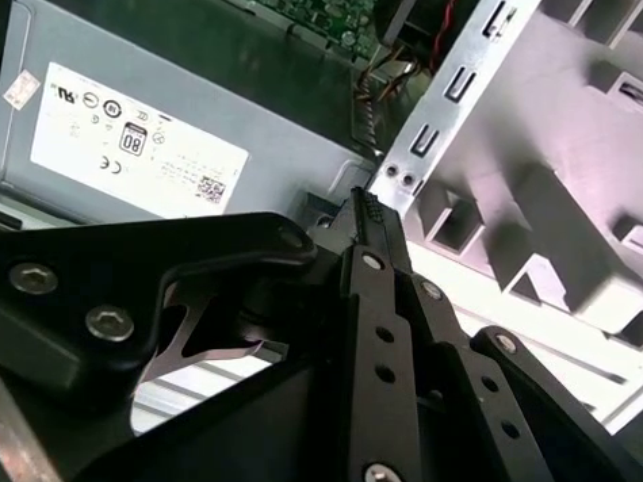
Operator: From the camera, how far is the surface at (245, 329)? I need it in meters. Roughly is fine.
Robot: 0.11
Operator: Q: distance between the surface at (402, 419) and the surface at (402, 11)? I need it in meters. Roughly is fine.
Robot: 0.15
Operator: If you measured from the camera, how much farther would the surface at (444, 218) be than the surface at (459, 58)? I need it in meters. Roughly is fine.
Robot: 0.17
Operator: Which is closer to where the photo was taken from, the surface at (68, 236) or the surface at (512, 49)?
Robot: surface at (68, 236)
Operator: How far is the surface at (68, 236) to the surface at (245, 329)? I need it in meters. Roughly is fine.
Robot: 0.04
Operator: What's the camera's distance to the surface at (402, 11)? I need it in meters. Roughly is fine.
Robot: 0.18
Operator: what is distance between the surface at (512, 49) and the surface at (444, 218)
I need it in meters. Roughly is fine.
Robot: 0.11
Operator: From where this photo was taken, how far away is the surface at (402, 419)? I need it in meters. Roughly is fine.
Robot: 0.07
